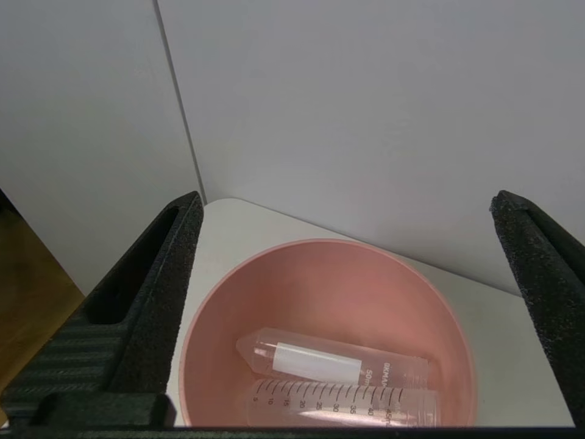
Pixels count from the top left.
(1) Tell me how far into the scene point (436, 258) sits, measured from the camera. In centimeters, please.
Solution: 32.9
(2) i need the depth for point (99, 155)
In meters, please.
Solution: 0.440
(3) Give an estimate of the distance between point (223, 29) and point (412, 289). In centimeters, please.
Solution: 20.9
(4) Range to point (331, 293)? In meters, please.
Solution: 0.273
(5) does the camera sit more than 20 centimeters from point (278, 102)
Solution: Yes.
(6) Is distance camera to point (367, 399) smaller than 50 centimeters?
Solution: Yes.
